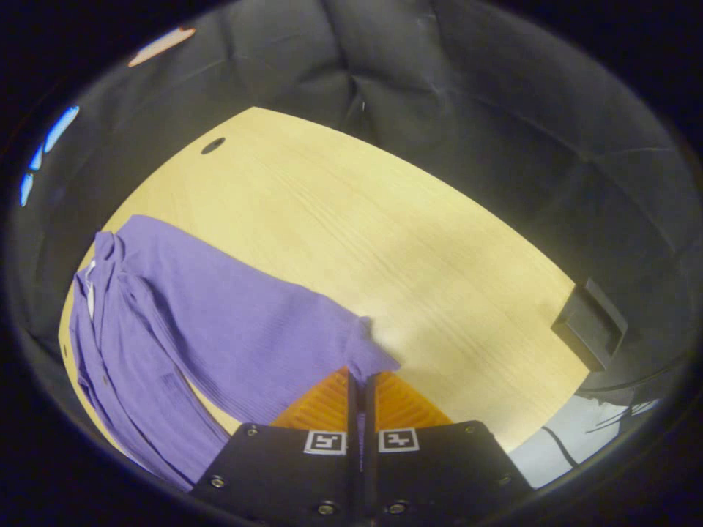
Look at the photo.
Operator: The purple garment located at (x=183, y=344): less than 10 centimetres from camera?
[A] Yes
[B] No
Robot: [B]
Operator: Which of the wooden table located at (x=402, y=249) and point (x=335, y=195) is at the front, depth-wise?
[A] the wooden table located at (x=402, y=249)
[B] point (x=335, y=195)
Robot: [A]
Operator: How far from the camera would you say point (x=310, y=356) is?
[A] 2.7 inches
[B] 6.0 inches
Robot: [B]
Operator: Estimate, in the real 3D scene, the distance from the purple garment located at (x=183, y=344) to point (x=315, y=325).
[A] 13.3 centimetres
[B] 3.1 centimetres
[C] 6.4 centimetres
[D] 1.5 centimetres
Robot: [A]
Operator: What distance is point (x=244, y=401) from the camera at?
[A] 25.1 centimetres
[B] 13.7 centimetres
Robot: [B]
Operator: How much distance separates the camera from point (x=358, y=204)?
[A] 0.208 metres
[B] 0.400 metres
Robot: [A]
